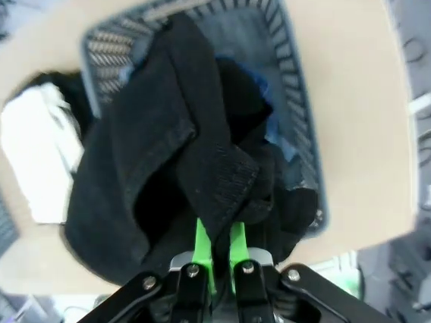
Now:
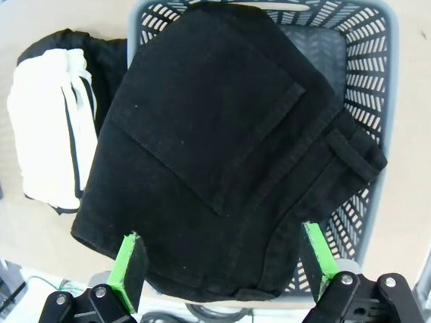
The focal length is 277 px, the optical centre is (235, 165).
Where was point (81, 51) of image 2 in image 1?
[55, 86]
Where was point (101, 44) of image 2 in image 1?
[69, 77]
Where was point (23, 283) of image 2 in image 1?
[61, 320]
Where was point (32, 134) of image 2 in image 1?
[31, 166]
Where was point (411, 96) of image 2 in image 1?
[339, 40]
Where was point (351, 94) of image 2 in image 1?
[278, 54]
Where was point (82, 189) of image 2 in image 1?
hidden
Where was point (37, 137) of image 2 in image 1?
[36, 167]
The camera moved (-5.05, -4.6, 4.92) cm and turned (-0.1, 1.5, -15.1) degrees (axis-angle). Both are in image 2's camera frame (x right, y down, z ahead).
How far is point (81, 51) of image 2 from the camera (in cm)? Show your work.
Same point in image 1: (55, 86)
Lens distortion: too large to triangulate
Estimated depth ≈ 28.6 cm
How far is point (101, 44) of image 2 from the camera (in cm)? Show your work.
Same point in image 1: (69, 77)
Lens distortion: too large to triangulate
Estimated depth ≈ 30.2 cm
